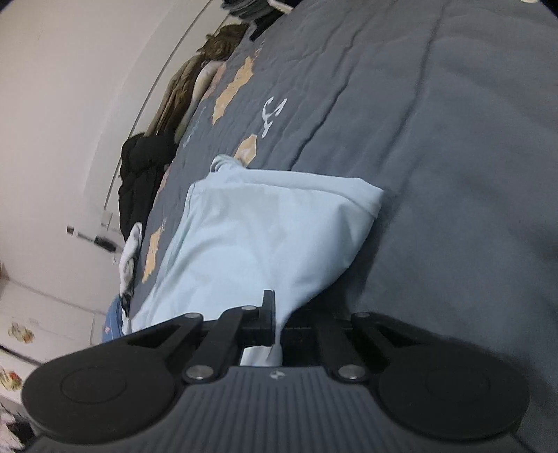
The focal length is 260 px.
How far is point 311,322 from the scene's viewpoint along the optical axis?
97 mm

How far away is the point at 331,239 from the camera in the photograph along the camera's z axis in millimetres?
116

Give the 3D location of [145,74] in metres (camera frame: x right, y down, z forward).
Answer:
(-0.794, -0.981, 1.217)

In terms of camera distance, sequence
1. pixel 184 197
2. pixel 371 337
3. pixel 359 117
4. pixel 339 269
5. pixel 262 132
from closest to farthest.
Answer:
pixel 371 337
pixel 339 269
pixel 359 117
pixel 262 132
pixel 184 197

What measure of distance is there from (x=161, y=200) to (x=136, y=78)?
0.96 meters

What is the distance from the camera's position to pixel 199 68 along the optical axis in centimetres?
116.1

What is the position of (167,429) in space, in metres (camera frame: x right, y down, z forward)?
(-0.022, 0.039, 0.038)

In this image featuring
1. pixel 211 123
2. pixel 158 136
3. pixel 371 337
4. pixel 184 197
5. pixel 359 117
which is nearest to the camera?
pixel 371 337

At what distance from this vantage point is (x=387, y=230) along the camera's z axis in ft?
0.38

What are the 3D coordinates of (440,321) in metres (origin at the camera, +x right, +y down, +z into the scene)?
(0.062, 0.033, 0.080)

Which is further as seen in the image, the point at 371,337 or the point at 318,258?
the point at 318,258

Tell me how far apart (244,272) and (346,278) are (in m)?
0.08

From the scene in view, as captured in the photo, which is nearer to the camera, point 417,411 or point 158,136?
point 417,411

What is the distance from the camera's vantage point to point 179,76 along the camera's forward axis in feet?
3.72

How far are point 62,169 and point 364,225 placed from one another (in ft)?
6.58

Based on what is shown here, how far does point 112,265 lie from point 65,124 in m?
1.19

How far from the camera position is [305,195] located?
15.0 cm

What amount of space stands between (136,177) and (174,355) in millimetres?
1420

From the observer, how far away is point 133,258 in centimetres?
85.5

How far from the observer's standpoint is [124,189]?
126.9 centimetres

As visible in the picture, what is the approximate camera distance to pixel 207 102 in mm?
890

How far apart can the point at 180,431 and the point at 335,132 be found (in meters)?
0.19

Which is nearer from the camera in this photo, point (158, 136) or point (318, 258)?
point (318, 258)
